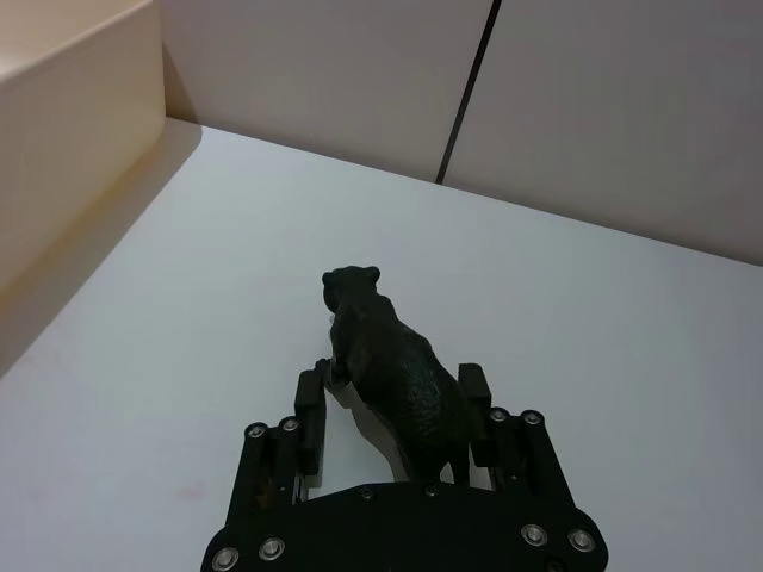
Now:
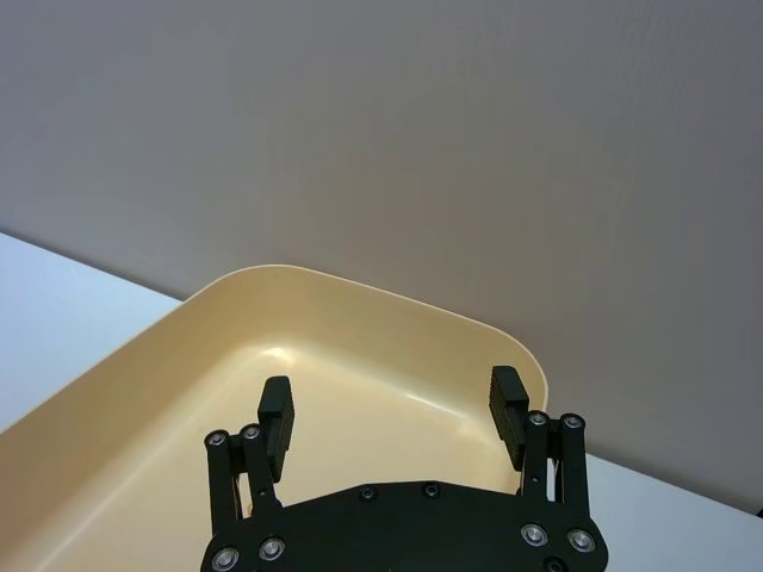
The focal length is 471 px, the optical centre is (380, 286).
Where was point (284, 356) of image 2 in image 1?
out of view
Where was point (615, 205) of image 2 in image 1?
out of view
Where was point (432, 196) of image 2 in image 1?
out of view
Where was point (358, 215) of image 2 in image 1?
out of view
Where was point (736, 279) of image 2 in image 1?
out of view
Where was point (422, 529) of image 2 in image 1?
on the gripper
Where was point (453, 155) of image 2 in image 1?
out of view
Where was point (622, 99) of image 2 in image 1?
out of view
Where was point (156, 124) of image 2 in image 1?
out of view
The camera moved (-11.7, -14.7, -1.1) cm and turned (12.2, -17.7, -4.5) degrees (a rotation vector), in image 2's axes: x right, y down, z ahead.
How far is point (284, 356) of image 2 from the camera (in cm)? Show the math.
Match in image 1: out of view, so can't triangulate
Depth ≈ 38.2 cm
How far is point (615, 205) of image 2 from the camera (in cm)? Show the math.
Match in image 1: out of view, so can't triangulate
Depth ≈ 22.9 cm
